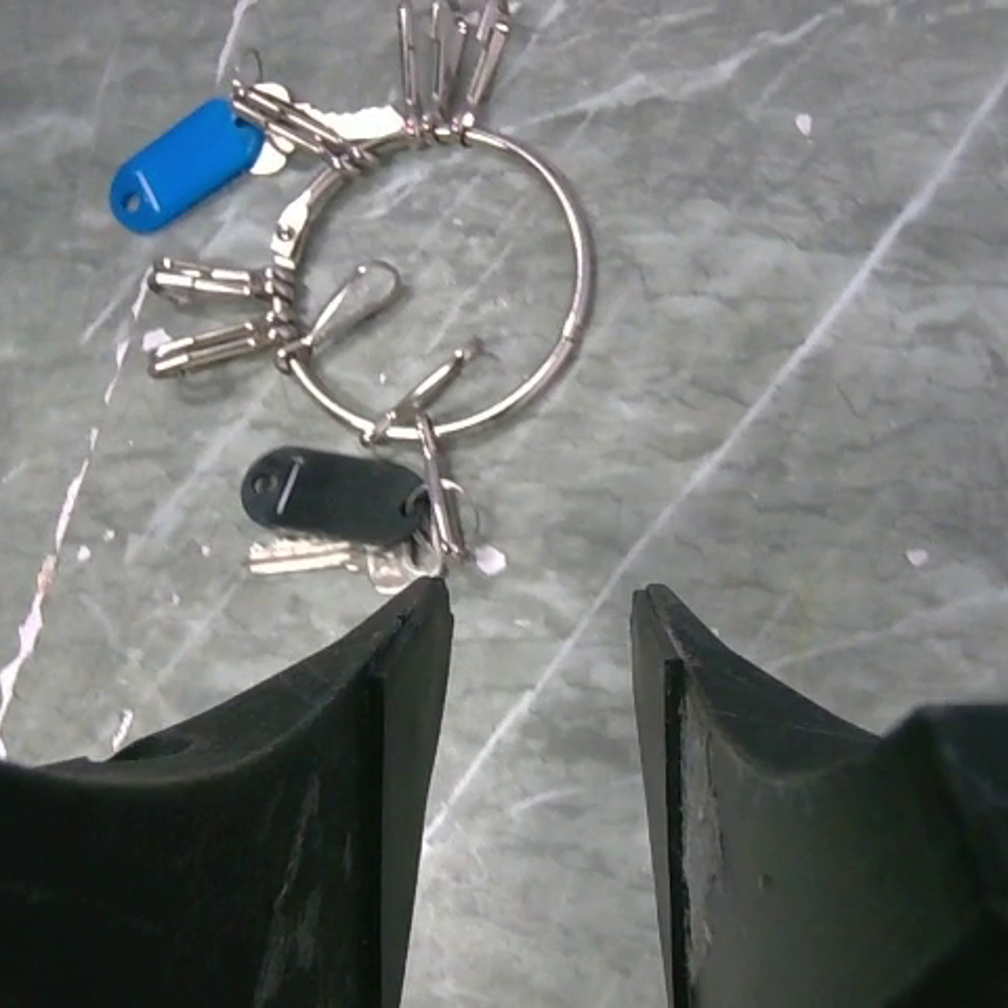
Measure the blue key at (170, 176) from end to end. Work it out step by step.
Real size: about 4.5 cm
Edge pixels: (116, 217), (244, 123)
Apparent size = sqrt((244 - 116)^2 + (217 - 123)^2) = 159 px
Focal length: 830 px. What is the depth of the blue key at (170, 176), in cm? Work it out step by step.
Distance from the camera = focal length * real size / apparent size = 830 * 4.5 / 159 = 23.5 cm
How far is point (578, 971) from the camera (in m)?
0.183
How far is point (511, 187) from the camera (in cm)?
21.1
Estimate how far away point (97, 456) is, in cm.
22.1
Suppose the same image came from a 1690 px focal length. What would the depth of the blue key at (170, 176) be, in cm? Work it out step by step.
Distance from the camera = focal length * real size / apparent size = 1690 * 4.5 / 159 = 47.8 cm
